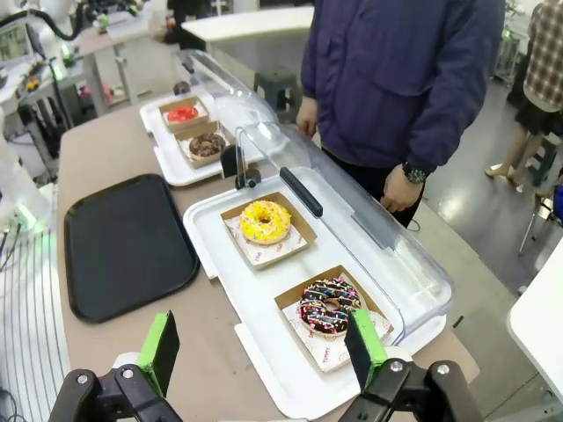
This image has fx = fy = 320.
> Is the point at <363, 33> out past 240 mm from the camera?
Yes
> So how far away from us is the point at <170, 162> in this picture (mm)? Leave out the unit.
755
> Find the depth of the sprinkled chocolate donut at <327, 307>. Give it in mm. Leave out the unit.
469
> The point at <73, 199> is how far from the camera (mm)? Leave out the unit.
683
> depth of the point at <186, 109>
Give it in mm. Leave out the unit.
873
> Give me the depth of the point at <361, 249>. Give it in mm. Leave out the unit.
374
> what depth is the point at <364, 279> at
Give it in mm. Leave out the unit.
521
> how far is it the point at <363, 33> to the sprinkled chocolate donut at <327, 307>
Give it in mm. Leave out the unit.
523
